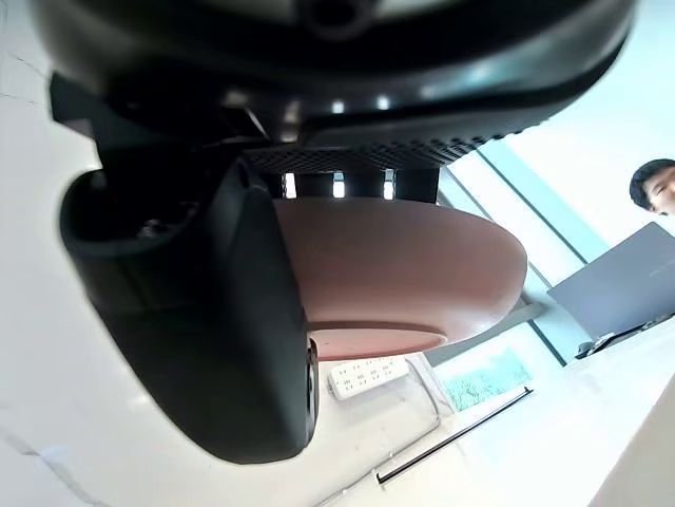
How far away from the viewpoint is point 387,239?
78mm

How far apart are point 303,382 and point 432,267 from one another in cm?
4.3

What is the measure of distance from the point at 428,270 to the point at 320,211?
0.032 meters

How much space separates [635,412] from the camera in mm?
205

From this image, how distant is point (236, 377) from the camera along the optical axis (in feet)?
0.180

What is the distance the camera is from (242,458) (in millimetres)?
68

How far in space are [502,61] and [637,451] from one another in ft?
0.747

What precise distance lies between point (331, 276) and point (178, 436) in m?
0.625

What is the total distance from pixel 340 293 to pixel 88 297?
0.160 ft

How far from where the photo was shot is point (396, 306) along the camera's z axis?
8.3 cm

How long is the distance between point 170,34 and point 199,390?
52mm

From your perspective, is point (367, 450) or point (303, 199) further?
point (367, 450)

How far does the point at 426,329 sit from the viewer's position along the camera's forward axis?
0.300 feet

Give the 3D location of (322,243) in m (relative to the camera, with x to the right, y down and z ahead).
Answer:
(-0.005, -0.004, 0.075)

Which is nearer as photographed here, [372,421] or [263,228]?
[263,228]

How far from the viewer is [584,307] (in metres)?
1.003

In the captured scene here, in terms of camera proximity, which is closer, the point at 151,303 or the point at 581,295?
the point at 151,303

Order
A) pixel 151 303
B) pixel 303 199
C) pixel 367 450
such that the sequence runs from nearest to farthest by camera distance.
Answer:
pixel 151 303 < pixel 303 199 < pixel 367 450

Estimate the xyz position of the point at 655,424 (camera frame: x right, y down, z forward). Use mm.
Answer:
(189, 99, 186)

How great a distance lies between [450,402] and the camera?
2.662 feet

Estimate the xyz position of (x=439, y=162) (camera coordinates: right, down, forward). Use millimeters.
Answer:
(23, -23, 76)

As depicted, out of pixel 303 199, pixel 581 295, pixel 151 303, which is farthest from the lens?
pixel 581 295

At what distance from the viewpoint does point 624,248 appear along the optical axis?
882mm
